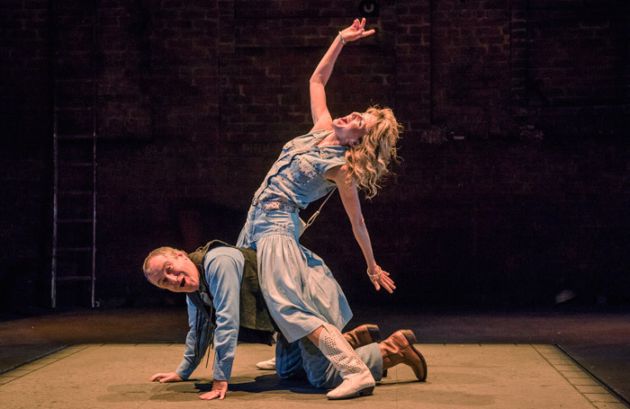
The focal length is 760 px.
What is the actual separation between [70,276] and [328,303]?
566cm

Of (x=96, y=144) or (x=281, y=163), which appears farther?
(x=96, y=144)

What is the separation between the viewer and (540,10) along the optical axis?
833 cm

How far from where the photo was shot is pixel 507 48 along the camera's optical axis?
836 centimetres

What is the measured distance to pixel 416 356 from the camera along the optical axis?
392cm

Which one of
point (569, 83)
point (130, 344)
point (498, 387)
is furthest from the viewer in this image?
point (569, 83)

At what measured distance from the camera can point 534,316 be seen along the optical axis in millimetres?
7289

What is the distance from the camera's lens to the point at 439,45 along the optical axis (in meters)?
8.44

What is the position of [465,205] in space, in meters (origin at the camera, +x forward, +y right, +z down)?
(8.44, 1.68, 0.01)

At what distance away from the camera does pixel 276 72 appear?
848 centimetres

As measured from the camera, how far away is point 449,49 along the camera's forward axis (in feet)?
27.7

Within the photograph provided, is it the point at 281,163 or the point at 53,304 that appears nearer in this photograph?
the point at 281,163

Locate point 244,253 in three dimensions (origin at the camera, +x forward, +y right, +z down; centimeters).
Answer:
(370, -35, 24)

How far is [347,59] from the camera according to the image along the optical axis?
844 cm

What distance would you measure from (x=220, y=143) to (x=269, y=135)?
56cm

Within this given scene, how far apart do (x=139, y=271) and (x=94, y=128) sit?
169cm

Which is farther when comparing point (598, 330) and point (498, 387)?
point (598, 330)

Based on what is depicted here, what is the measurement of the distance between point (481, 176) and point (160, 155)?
361cm

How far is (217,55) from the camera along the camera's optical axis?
8523mm

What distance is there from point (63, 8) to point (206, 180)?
8.34 feet

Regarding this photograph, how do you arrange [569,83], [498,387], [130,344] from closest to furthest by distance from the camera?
[498,387] → [130,344] → [569,83]

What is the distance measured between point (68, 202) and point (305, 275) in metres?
5.69

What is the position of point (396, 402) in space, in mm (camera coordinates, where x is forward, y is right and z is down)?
(3469, 373, 908)
